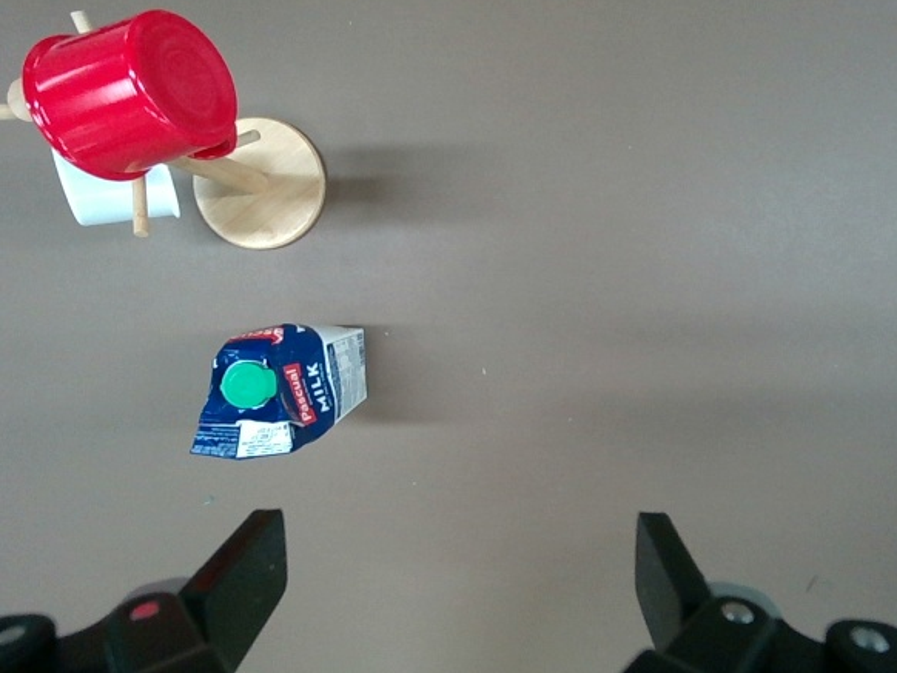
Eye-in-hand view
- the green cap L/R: left
